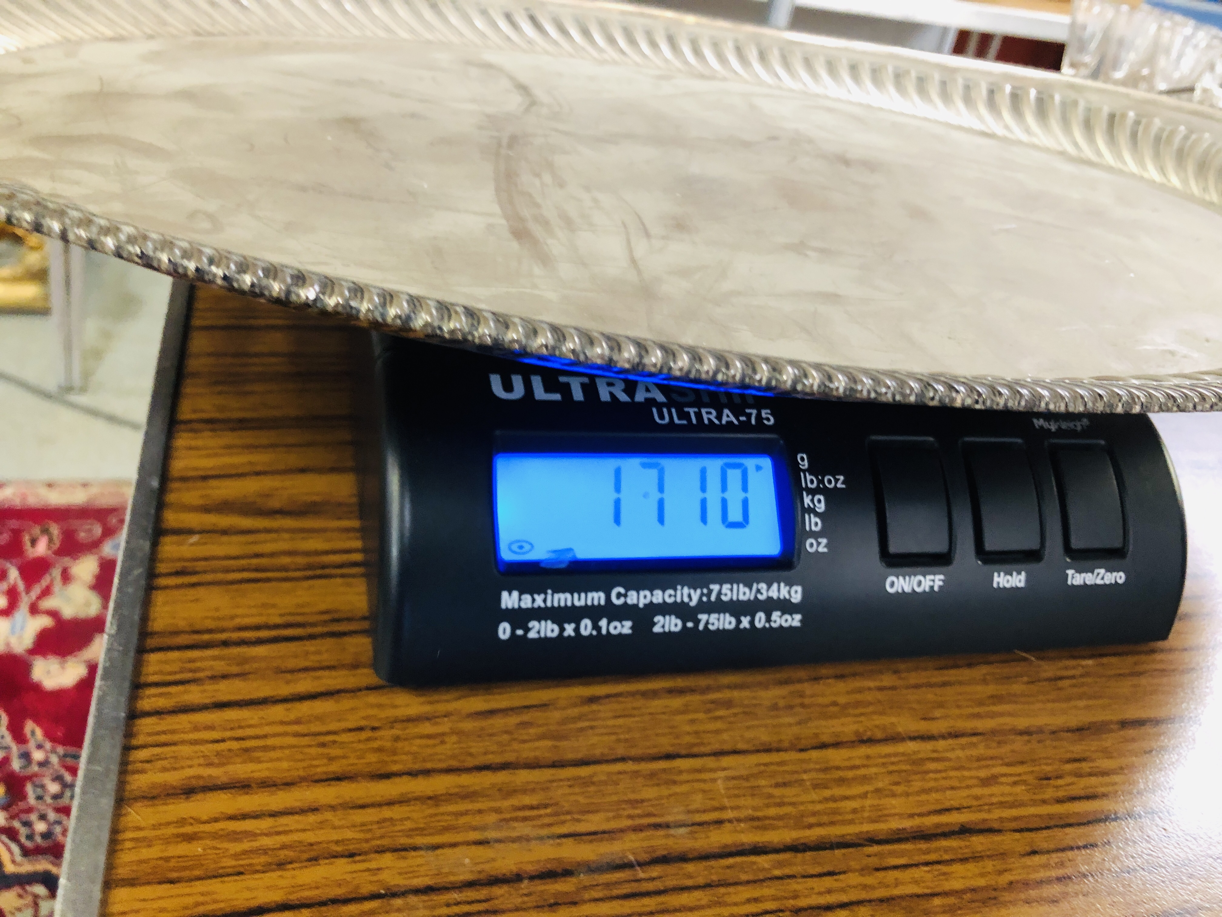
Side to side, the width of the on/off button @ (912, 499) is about 0.7 inches.
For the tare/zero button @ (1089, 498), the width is 0.6 inches.
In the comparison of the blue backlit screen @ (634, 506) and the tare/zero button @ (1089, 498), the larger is the blue backlit screen.
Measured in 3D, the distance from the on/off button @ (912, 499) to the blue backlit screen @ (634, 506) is 2.8 inches.
